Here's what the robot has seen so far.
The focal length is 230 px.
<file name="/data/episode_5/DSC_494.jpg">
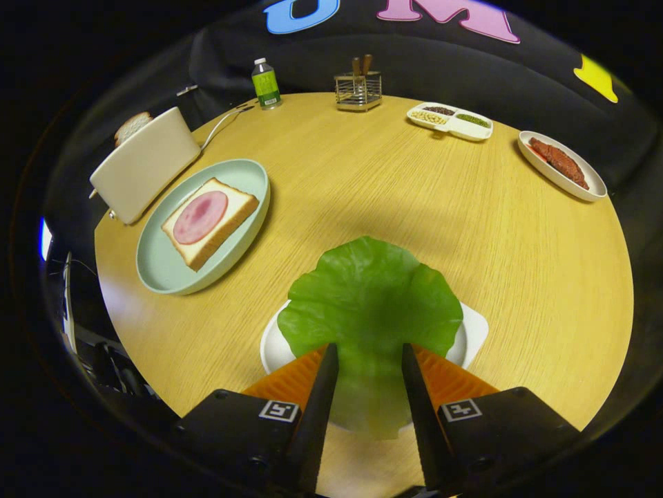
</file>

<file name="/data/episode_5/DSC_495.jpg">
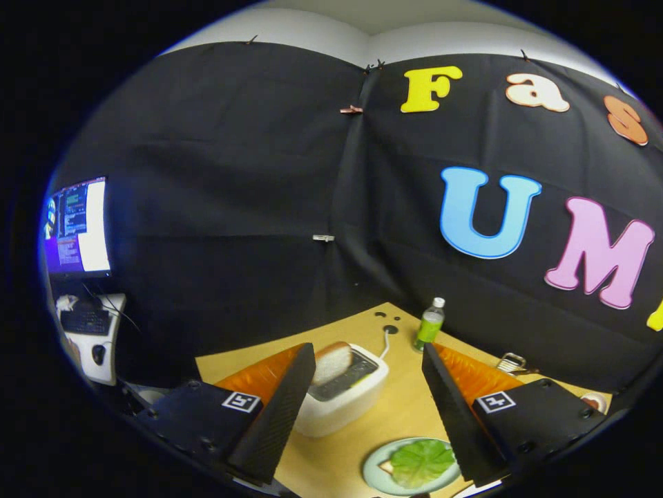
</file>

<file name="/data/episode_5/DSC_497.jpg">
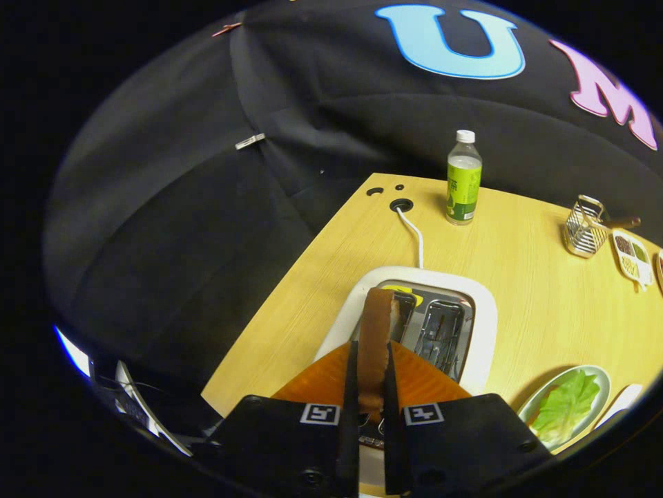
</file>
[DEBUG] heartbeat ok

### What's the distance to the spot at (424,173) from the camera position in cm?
56.1 cm.

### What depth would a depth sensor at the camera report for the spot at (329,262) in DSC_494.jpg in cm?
17.5 cm.

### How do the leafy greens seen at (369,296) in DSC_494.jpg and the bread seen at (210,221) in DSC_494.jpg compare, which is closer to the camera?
The leafy greens.

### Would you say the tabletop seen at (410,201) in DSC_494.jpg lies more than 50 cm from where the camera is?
No.

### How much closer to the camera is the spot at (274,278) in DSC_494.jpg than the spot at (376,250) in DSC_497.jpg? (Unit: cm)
20.7 cm.

